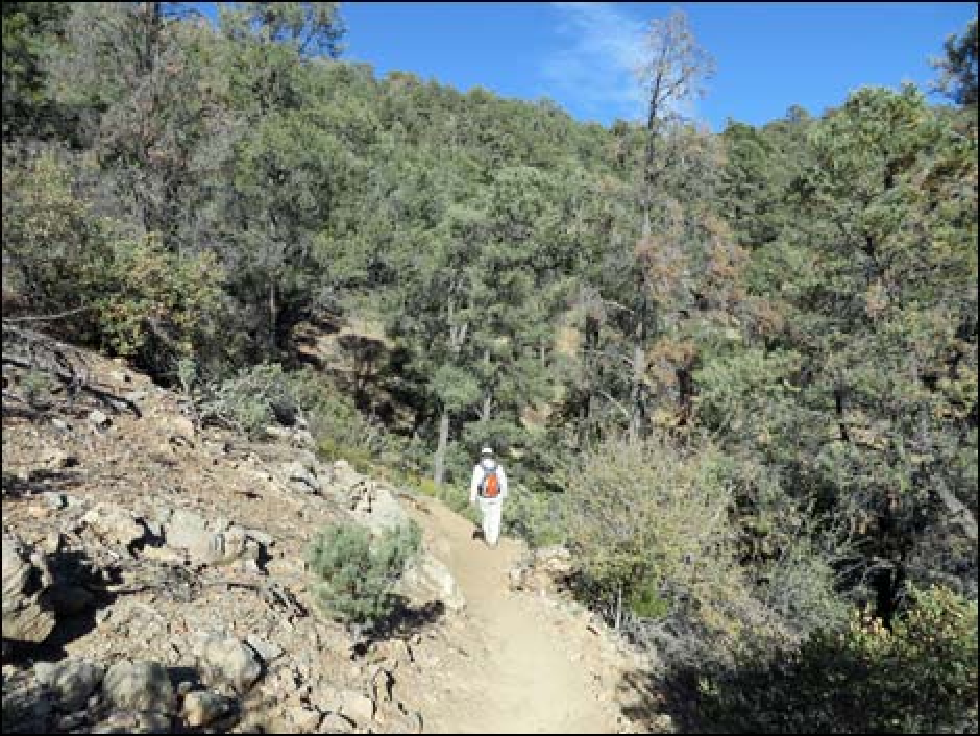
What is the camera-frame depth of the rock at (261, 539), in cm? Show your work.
Opposite edges: (244, 530), (274, 544)
Physical size across the line of sight ≈ 35.3 cm
Size in pixels = √((274 − 244)² + (544 − 530)²) = 33 px
Focal length ≈ 690 px
Depth = focal length × physical size / size in pixels = 690 × 35.3 / 33 = 738.1 cm
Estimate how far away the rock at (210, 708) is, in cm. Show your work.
Opposite edges: (181, 706), (233, 706)
Physical size across the line of sight ≈ 36.3 cm
Size in pixels = 233 − 181 = 52 px
Depth = focal length × physical size / size in pixels = 690 × 36.3 / 52 = 481.7 cm
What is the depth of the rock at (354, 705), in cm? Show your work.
Opposite edges: (339, 707), (375, 707)
Physical size across the line of sight ≈ 28.8 cm
Size in pixels = 375 − 339 = 36 px
Depth = focal length × physical size / size in pixels = 690 × 28.8 / 36 = 552.0 cm
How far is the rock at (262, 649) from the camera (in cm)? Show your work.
Opposite edges: (250, 633), (274, 660)
Physical size across the line of sight ≈ 30.2 cm
Size in pixels = √((274 − 250)² + (660 − 633)²) = 36 px
Depth = focal length × physical size / size in pixels = 690 × 30.2 / 36 = 578.8 cm
